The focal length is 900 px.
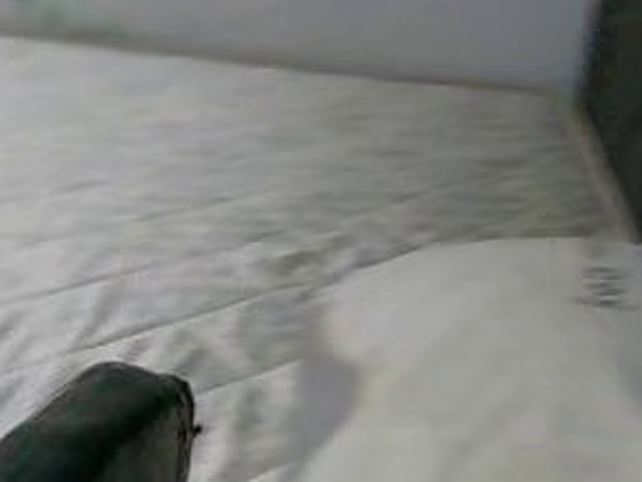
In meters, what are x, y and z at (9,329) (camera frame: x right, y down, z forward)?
(-0.246, 0.073, 0.741)

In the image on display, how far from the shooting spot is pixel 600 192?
1045mm

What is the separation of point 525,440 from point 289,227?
1.843 ft

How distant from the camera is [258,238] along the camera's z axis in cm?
89.9

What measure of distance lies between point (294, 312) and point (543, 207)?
356mm

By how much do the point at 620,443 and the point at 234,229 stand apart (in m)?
0.591

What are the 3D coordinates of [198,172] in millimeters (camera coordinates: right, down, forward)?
(-132, -73, 1030)

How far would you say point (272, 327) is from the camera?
0.761m

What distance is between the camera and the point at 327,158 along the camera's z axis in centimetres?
109.1

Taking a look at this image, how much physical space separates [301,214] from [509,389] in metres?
0.550

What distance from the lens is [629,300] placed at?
19.41 inches

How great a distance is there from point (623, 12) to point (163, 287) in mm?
669

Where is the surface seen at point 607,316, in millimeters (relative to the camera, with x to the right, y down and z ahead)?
(155, 41, 474)

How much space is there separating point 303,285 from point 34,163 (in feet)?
1.237

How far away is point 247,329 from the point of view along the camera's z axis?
29.87 inches

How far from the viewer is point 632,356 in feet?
1.425

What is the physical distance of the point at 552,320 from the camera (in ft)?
1.552

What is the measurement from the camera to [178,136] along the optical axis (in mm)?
1120

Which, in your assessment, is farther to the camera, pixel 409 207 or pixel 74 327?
pixel 409 207
